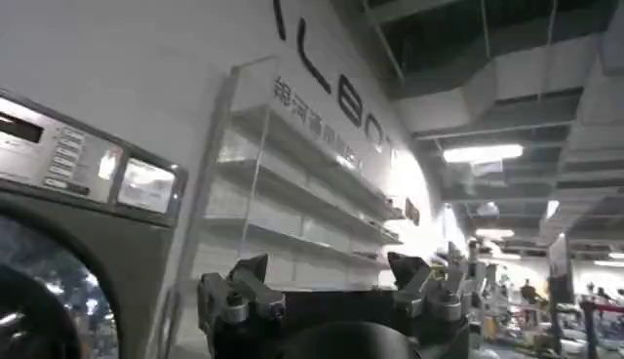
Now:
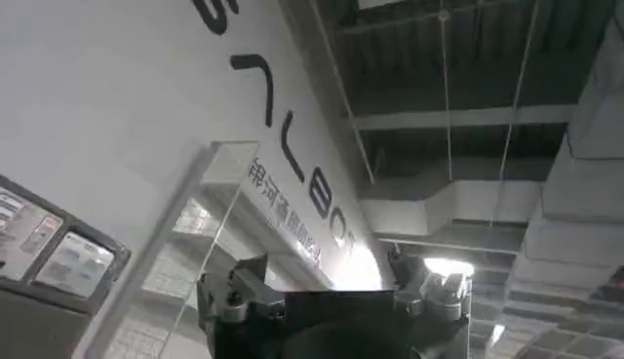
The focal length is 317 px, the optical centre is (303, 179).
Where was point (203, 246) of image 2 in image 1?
[248, 170]
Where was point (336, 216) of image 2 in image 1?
[371, 122]
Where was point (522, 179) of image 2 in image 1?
[576, 37]
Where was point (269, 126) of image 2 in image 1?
[284, 39]
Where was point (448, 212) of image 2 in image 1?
[489, 94]
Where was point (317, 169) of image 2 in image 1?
[342, 76]
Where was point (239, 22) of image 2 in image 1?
out of view
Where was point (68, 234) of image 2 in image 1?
[130, 160]
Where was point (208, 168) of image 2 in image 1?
[234, 95]
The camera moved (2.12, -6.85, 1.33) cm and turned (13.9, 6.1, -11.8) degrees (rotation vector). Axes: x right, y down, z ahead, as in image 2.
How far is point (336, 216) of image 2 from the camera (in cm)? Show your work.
In image 1: (371, 122)
Lens distortion: small
Corrected for the turn = (371, 122) rotated by (-13.9, -6.1, 11.8) degrees = (338, 211)
Shift in y = 211 - 216 = -5 px, too small to triangulate
Estimated depth ≈ 408.4 cm
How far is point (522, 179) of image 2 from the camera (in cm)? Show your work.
In image 1: (576, 37)
Lens distortion: small
Corrected for the turn = (576, 37) rotated by (-13.9, -6.1, 11.8) degrees = (523, 175)
Shift in y = 175 - 179 = -4 px, too small to triangulate
Estimated depth ≈ 414.5 cm
